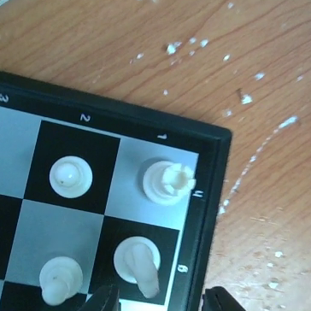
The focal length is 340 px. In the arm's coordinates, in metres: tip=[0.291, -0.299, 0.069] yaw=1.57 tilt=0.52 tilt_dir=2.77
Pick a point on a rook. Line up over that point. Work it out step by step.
Rook: pixel (168, 182)
Spot straight below the gripper: (152, 293)
Offset right in the image: about 0.005 m
Offset up in the image: about 0.037 m
Image right, in the arm's axes = (cos(yaw), sin(yaw)) = (cos(1.57), sin(1.57)) = (0.001, 1.000)
Image up, in the arm's axes = (-sin(yaw), cos(yaw)) = (-1.000, 0.001)
Move = offset right * image right + offset up * image up = 0.005 * (0.001, 1.000) + 0.037 * (-1.000, 0.001) = (-0.037, 0.005) m
Target = tip + move = (0.291, -0.299) + (-0.037, 0.005) = (0.254, -0.294) m
Length of the move = sqrt((-0.037)^2 + 0.005^2) = 0.037 m
Lined up before the move (within 0.02 m)? 0.037 >= 0.02, so no
